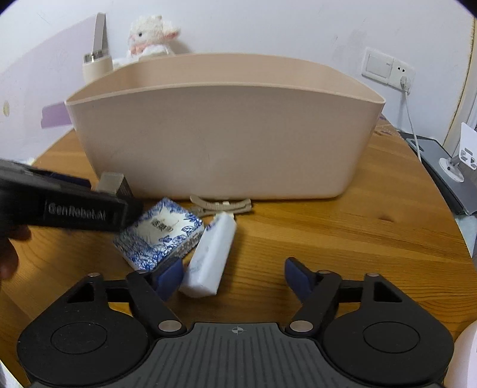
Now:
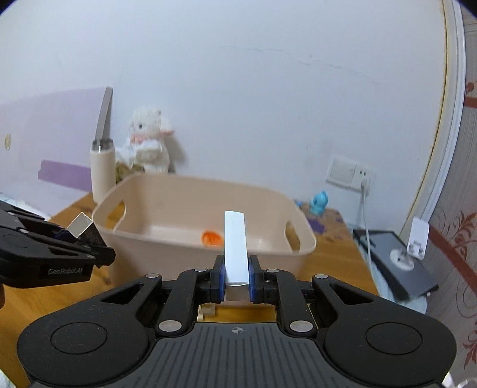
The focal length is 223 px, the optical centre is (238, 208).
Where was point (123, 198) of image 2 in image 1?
[119, 89]
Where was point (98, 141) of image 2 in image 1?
[91, 53]
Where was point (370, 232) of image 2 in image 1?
[416, 135]
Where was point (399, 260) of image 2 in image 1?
[448, 169]
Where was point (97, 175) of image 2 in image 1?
hidden
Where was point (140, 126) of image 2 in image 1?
[140, 34]
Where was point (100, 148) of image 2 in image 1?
[94, 58]
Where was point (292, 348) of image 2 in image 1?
on the gripper
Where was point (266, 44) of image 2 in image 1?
out of view
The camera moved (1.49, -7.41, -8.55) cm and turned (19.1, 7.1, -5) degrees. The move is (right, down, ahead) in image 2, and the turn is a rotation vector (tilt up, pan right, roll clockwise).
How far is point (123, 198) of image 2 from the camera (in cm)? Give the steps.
Same point in image 1: (119, 89)
Lens distortion: too large to triangulate
Estimated depth ≈ 34.1 cm
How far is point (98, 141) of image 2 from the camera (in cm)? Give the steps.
Same point in image 1: (91, 53)
Lens distortion: too large to triangulate
Estimated depth ≈ 42.2 cm
